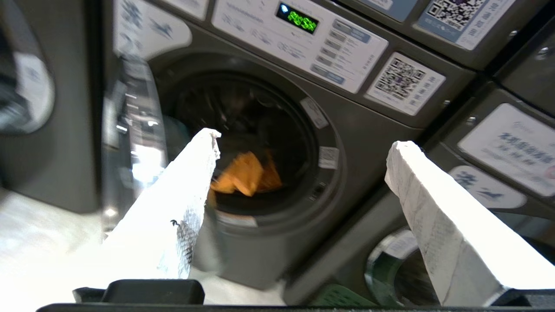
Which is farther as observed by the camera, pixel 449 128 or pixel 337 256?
pixel 337 256

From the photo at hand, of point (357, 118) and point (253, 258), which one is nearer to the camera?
point (357, 118)

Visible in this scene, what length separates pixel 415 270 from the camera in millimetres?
778

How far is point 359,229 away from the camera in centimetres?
76.7

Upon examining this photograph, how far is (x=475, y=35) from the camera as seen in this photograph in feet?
1.300

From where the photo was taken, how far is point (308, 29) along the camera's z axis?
0.428 m

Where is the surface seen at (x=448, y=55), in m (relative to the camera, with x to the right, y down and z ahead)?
(0.261, -0.158, 0.421)

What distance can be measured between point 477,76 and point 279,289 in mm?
975

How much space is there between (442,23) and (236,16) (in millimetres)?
297

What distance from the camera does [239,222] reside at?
2.842ft

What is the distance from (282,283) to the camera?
1134mm

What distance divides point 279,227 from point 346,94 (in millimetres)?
482

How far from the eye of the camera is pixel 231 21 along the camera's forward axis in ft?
1.457

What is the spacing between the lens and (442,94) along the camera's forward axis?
471 millimetres

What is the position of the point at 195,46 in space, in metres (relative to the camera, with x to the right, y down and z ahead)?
(-0.139, -0.197, 0.490)

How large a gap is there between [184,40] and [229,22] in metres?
0.092

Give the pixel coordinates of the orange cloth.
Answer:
(245,175)
